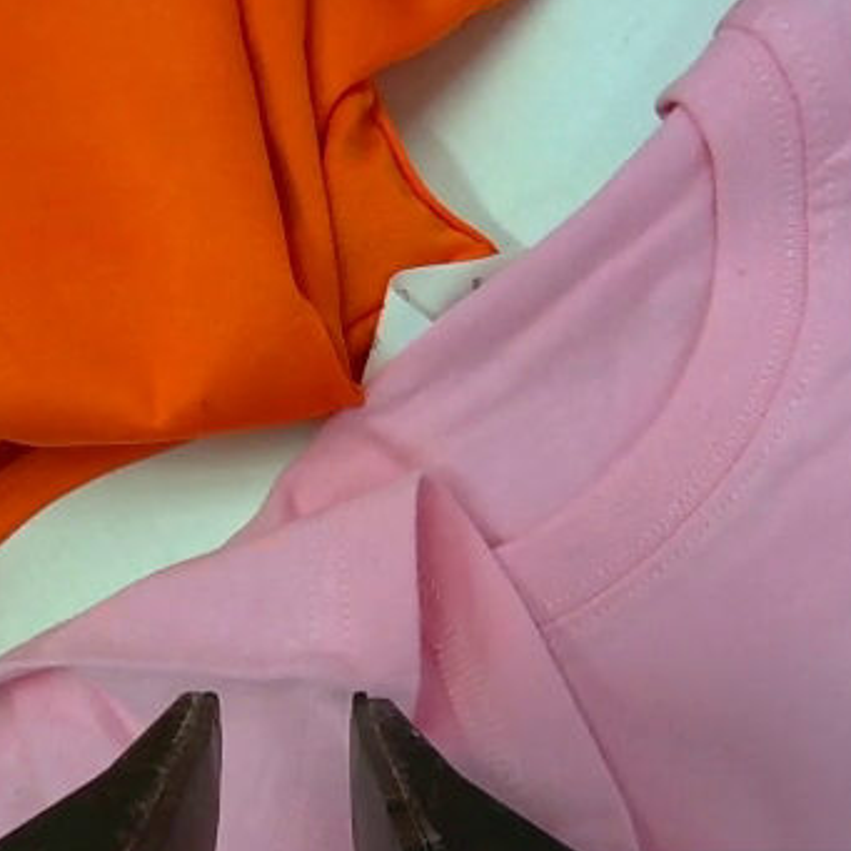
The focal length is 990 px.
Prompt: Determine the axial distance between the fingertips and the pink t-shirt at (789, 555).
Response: about 4.4 centimetres

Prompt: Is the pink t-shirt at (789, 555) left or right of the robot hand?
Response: right

